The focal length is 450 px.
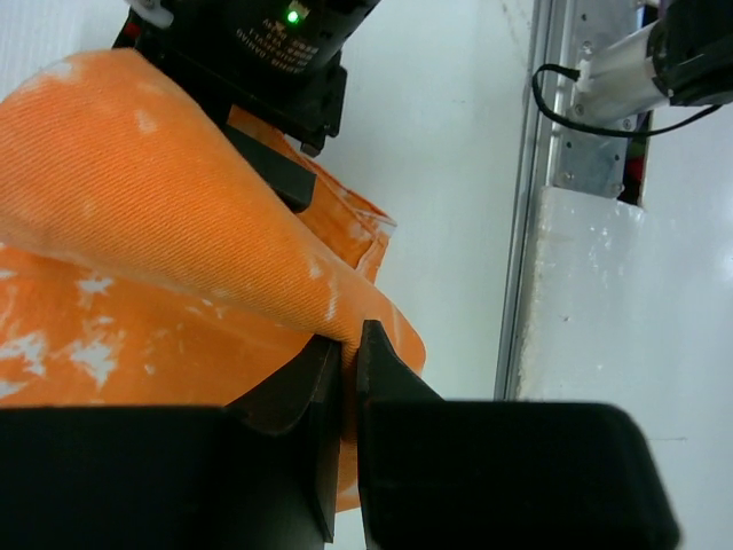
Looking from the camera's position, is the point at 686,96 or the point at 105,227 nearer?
the point at 105,227

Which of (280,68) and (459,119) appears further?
(459,119)

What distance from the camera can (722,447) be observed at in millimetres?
503

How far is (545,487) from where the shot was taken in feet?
0.10

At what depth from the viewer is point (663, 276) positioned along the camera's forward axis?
459 millimetres

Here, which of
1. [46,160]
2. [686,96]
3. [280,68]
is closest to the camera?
[46,160]

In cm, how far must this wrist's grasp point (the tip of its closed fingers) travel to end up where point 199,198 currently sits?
6.3

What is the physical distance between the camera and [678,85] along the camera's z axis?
31.2cm

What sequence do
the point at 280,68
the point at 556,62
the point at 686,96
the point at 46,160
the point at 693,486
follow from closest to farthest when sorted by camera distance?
the point at 46,160 < the point at 280,68 < the point at 686,96 < the point at 556,62 < the point at 693,486

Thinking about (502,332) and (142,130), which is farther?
(502,332)

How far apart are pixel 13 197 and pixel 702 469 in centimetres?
65.2

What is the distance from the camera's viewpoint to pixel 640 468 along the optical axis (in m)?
0.03

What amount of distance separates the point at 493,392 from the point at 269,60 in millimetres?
329

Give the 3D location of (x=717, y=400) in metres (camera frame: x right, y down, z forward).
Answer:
(0.408, 0.130, 0.497)

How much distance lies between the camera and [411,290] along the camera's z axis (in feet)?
1.21

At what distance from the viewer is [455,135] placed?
0.38m

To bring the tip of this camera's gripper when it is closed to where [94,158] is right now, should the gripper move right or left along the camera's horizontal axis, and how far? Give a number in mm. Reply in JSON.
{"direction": "left", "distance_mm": 63}

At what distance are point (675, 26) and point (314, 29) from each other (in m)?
0.28

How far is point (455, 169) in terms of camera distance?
0.38m

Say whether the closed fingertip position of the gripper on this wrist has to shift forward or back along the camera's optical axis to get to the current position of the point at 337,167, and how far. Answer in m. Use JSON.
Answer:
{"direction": "forward", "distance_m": 0.192}

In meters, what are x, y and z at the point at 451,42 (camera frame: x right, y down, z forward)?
(0.075, -0.208, 0.371)

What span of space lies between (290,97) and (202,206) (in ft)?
0.33

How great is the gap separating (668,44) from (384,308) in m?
0.32

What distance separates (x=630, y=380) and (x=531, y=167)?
0.794 feet

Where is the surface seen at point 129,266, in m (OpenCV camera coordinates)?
(-0.067, -0.006, 0.127)

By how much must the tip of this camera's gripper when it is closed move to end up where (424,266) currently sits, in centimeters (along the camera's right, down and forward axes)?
(5.6, -3.3, 22.2)

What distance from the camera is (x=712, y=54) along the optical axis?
281mm
